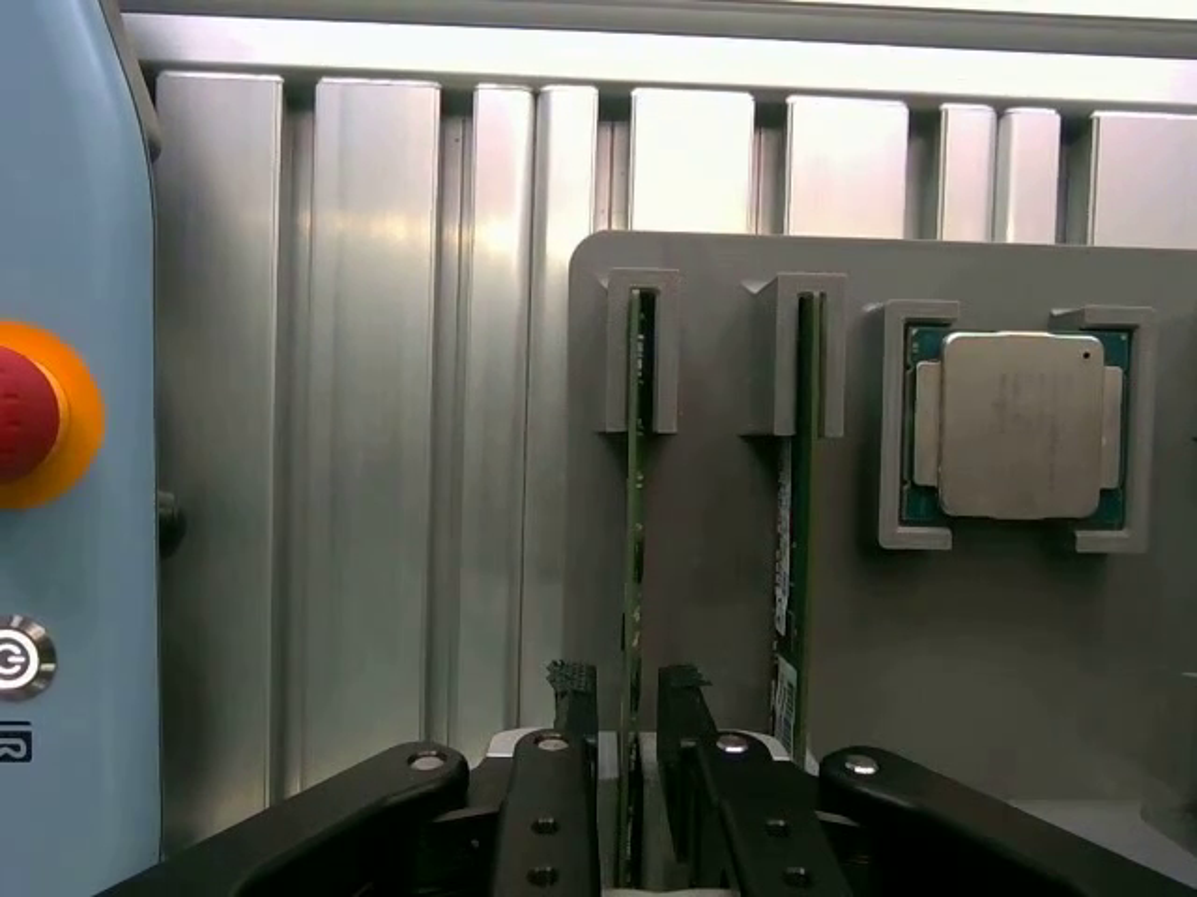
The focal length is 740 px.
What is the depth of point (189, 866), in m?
0.075
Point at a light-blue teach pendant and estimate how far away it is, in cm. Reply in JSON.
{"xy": [77, 561], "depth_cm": 14.9}
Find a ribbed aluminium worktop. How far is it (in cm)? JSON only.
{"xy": [374, 374], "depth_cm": 18.6}
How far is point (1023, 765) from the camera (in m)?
0.185
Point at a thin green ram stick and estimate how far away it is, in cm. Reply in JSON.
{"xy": [634, 541], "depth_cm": 16.4}
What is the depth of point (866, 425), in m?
0.180
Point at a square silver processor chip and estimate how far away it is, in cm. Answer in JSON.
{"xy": [1020, 427], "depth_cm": 16.8}
